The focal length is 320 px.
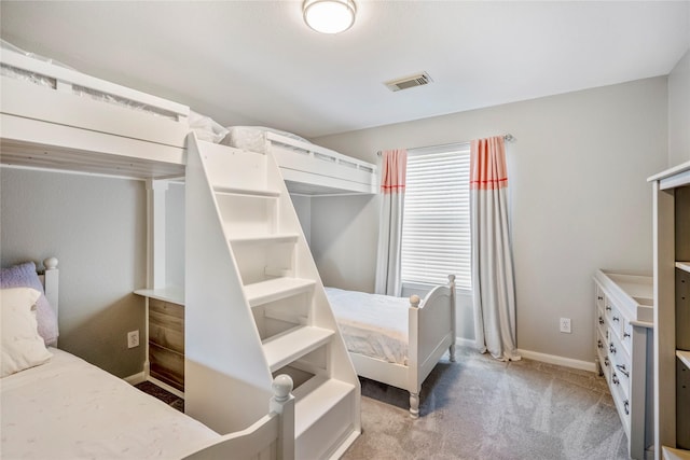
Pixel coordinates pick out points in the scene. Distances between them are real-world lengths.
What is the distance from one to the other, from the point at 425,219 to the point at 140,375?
9.78 feet

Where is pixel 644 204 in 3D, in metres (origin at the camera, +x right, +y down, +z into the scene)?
(2.36, -0.20, 2.50)

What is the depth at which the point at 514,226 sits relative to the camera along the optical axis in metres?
2.99

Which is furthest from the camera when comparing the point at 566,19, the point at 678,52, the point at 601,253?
the point at 601,253

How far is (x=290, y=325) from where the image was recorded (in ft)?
6.76

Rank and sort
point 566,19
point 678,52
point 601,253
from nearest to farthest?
point 566,19 < point 678,52 < point 601,253

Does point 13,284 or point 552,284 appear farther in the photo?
point 552,284

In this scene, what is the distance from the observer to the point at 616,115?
8.48 ft

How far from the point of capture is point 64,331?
2.23 m

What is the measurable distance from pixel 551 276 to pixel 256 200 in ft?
8.63

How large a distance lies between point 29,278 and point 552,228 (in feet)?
12.8

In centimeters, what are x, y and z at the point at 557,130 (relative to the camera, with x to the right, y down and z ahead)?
(188, -88, 280)

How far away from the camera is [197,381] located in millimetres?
1754

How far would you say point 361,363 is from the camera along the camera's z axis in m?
2.31

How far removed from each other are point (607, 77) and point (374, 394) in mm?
3028

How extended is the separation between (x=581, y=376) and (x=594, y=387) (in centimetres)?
18

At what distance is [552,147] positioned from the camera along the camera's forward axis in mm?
2824

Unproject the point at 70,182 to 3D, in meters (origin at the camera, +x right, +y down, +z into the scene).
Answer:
(-1.93, -0.33, 2.23)

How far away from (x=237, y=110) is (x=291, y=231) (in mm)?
1822

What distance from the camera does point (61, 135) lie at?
134cm

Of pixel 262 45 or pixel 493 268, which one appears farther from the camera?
pixel 493 268

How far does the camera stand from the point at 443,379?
2.55 m

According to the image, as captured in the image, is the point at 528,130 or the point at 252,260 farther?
the point at 528,130
